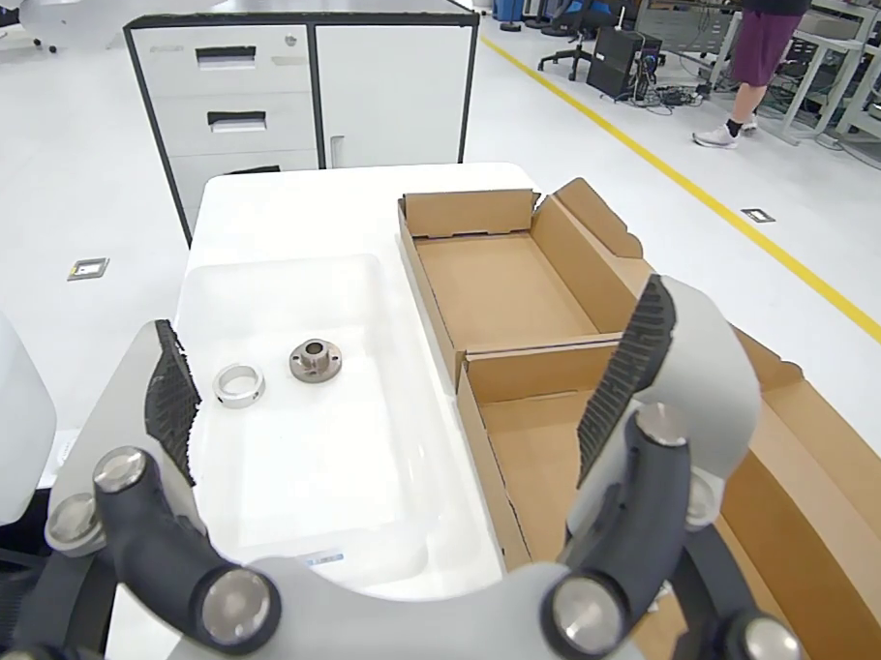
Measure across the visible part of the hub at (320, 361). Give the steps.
Actual span: about 5.5 cm
Opposite edges: (289, 361), (342, 361)
Apparent span = 342 - 289 = 53 px
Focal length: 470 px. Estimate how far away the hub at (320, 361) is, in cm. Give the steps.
Depth = focal length * actual span / apparent span = 470 * 5.5 / 53 = 48.8 cm
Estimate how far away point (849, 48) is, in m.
2.869
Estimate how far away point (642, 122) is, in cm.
318.2
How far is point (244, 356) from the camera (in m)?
0.515
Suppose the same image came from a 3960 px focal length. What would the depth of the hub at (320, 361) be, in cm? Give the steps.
Depth = focal length * actual span / apparent span = 3960 * 5.5 / 53 = 410.9 cm
